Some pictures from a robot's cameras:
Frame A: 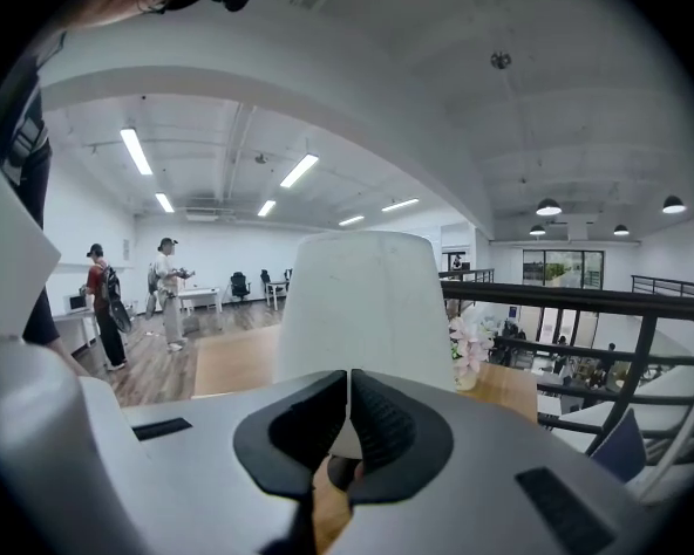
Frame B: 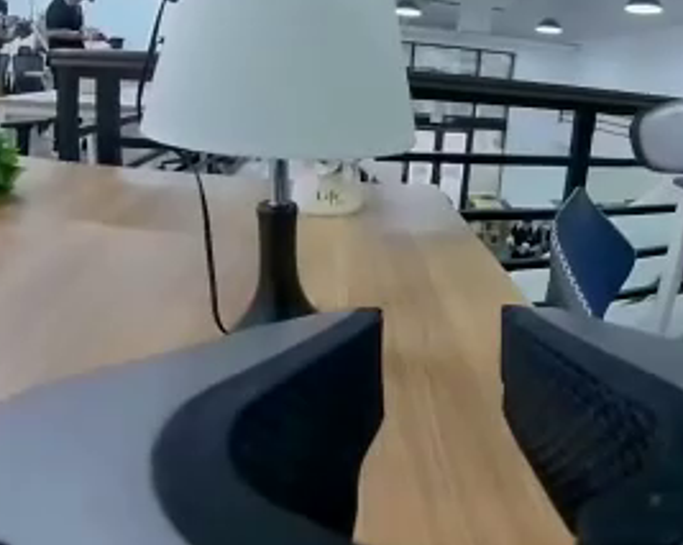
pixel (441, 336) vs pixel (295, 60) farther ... Pixel (441, 336)
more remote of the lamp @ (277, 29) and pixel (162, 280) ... Pixel (162, 280)
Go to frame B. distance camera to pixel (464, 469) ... 0.3 meters
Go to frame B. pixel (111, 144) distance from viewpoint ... 1.1 meters
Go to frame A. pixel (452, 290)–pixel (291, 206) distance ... 6.2 meters
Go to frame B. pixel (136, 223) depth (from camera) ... 0.6 meters
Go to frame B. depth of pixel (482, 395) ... 0.3 meters
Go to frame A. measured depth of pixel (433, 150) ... 1.9 meters
